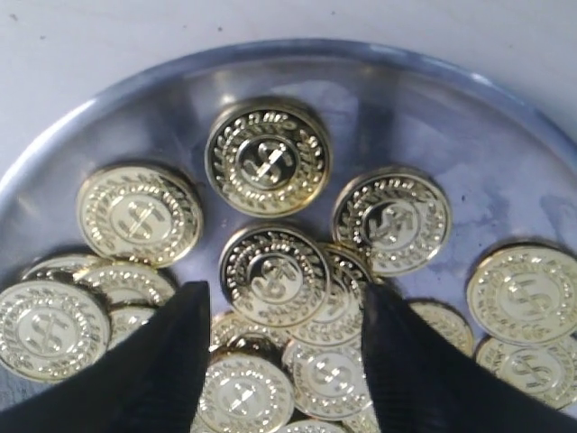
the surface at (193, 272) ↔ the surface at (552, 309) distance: 11 centimetres
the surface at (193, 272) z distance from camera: 14 centimetres
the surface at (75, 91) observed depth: 12 centimetres
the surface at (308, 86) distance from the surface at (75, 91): 6 centimetres
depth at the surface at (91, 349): 14 centimetres
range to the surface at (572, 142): 12 centimetres
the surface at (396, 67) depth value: 11 centimetres
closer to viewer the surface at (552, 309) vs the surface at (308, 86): The surface at (308, 86)
